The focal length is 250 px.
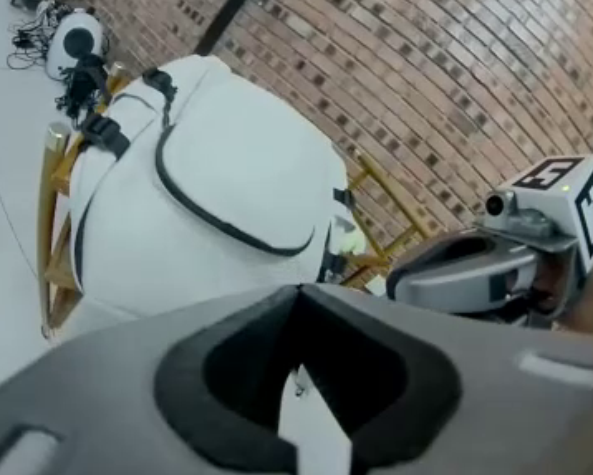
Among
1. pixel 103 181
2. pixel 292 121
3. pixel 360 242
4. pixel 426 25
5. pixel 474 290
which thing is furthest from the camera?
pixel 426 25

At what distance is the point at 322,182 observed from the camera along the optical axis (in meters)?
0.397

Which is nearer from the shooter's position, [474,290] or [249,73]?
[474,290]

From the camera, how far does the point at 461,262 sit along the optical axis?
15.4 centimetres

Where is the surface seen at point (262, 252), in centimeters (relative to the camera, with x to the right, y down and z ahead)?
(-4.2, 1.9, 31.6)

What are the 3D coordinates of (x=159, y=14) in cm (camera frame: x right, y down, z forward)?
(-75.2, -112.6, 87.6)

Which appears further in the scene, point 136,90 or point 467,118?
point 467,118

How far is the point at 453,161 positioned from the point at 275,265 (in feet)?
2.747

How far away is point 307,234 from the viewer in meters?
0.350

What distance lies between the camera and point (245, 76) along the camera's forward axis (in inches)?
35.75

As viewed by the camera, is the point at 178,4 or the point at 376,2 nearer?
the point at 376,2

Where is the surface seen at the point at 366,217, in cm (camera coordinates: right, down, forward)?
(29.1, -7.6, 102.0)

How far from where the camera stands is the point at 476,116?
28.14 inches

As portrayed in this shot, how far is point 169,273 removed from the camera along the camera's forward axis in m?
0.264

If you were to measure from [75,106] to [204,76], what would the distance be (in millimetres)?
1201

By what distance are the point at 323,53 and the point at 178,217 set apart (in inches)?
34.80

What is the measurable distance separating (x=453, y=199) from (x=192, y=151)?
953 mm

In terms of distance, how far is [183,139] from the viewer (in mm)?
269

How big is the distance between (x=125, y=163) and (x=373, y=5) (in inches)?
38.88

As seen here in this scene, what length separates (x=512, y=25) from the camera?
511mm

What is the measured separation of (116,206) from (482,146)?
106.4 centimetres

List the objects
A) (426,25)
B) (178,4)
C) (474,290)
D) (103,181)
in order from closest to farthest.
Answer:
(474,290) → (103,181) → (426,25) → (178,4)

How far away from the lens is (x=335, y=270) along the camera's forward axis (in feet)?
1.337
